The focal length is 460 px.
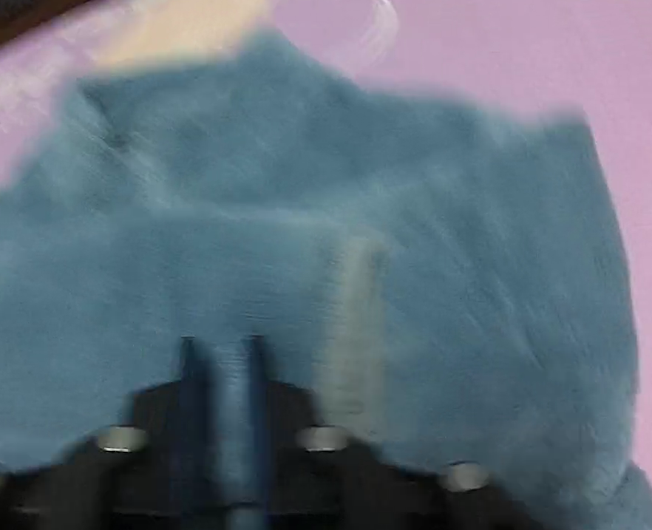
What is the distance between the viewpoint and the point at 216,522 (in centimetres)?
9.8

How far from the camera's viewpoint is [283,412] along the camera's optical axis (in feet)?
0.295

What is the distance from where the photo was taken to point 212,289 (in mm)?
124

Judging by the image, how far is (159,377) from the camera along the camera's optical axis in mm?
115

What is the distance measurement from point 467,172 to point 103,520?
5.22 inches

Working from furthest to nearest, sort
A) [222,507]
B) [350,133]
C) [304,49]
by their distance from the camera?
[304,49] > [350,133] > [222,507]

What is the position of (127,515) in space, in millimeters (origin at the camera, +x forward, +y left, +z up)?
(61, 30, -42)

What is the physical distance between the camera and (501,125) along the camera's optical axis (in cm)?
16.0

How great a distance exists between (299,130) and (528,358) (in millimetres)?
128

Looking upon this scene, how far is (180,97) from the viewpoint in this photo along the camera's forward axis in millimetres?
205

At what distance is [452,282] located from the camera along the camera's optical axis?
0.127 m

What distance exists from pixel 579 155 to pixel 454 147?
0.047 metres

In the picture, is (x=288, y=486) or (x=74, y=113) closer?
(x=288, y=486)

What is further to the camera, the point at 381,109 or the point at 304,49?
the point at 304,49

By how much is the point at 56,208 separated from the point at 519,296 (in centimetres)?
20.5

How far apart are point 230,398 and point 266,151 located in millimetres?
108

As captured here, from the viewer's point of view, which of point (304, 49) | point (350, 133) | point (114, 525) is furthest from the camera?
point (304, 49)

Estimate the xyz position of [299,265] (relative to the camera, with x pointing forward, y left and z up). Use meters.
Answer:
(0.124, 0.007, 0.000)

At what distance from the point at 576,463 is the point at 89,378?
0.132m

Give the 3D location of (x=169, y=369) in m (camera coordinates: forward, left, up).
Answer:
(0.116, 0.041, -0.029)

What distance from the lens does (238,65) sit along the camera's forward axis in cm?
20.0

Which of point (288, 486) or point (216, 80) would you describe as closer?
point (288, 486)

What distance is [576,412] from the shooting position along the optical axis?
3.67 inches
